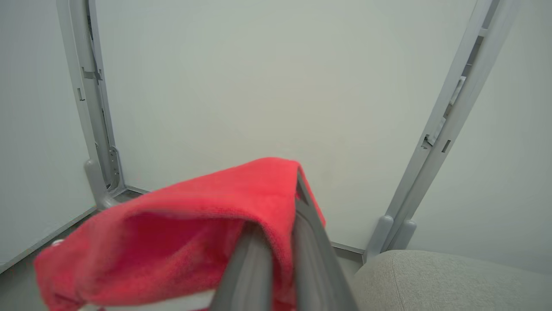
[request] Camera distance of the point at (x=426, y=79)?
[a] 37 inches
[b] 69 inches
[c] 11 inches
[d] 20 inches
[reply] d
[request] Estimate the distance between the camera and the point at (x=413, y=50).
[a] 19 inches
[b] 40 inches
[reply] a
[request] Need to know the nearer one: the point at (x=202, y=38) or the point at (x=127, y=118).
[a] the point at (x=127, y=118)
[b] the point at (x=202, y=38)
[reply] b
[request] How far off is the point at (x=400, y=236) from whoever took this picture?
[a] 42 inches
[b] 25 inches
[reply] b
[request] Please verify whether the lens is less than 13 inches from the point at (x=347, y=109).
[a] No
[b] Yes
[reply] a
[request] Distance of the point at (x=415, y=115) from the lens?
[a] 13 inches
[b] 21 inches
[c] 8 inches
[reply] b
